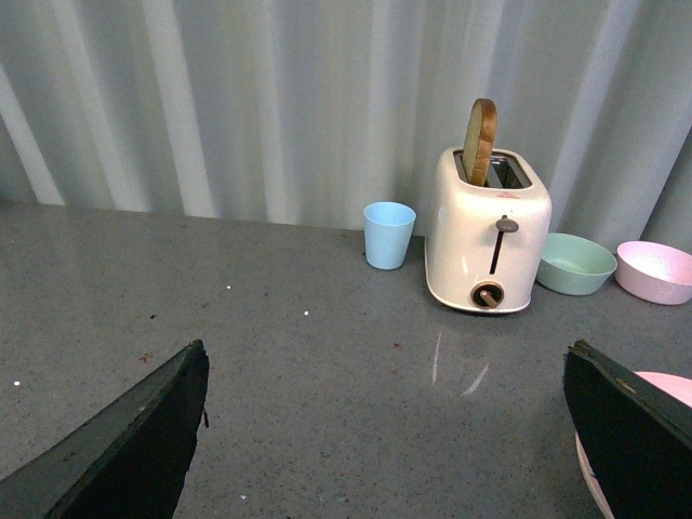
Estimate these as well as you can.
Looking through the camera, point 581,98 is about 601 mm away.
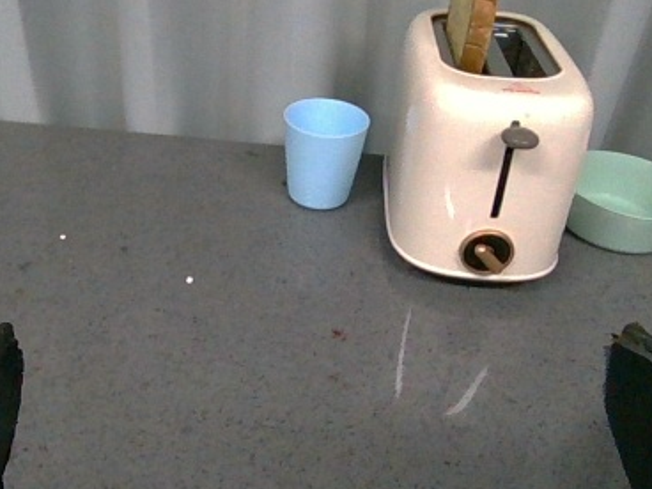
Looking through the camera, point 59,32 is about 712 mm away.
